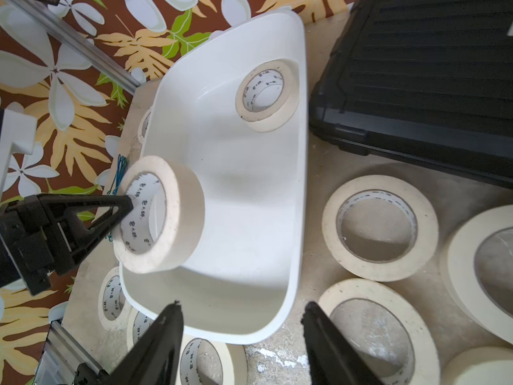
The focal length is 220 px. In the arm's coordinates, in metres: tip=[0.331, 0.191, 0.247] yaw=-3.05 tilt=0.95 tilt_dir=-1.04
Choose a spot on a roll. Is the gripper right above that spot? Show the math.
Roll: pixel (389, 189)
Going straight down, the gripper lands at: (327, 294)
Offset right in the picture ≈ 0.083 m
Offset up in the picture ≈ 0.108 m
Picture right, in the arm's axes = (cos(yaw), sin(yaw)) = (cos(-3.05), sin(-3.05)) = (-0.996, -0.091)
Picture up, in the arm's axes = (-sin(yaw), cos(yaw)) = (0.091, -0.996)
Move = offset right × picture right + offset up × picture up = 0.083 × (-0.996, -0.091) + 0.108 × (0.091, -0.996) = (-0.073, -0.115) m
Target = tip + move = (0.331, 0.191) + (-0.073, -0.115) = (0.258, 0.076) m
Distance to move = √((-0.073)² + (-0.115)²) = 0.136 m
Lined up (within 0.02 m)? 0.136 ≥ 0.02, so no
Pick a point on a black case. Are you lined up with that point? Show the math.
Black case: pixel (430, 92)
Going straight down, the gripper lands at: (327, 294)
Offset right in the picture ≈ 0.132 m
Offset up in the picture ≈ 0.183 m
Picture right, in the arm's axes = (cos(yaw), sin(yaw)) = (cos(-3.05), sin(-3.05)) = (-0.996, -0.091)
Picture up, in the arm's axes = (-sin(yaw), cos(yaw)) = (0.091, -0.996)
Move = offset right × picture right + offset up × picture up = 0.132 × (-0.996, -0.091) + 0.183 × (0.091, -0.996) = (-0.115, -0.194) m
Target = tip + move = (0.331, 0.191) + (-0.115, -0.194) = (0.216, -0.003) m
Distance to move = √((-0.115)² + (-0.194)²) = 0.226 m
Lined up (within 0.02 m)? 0.226 ≥ 0.02, so no
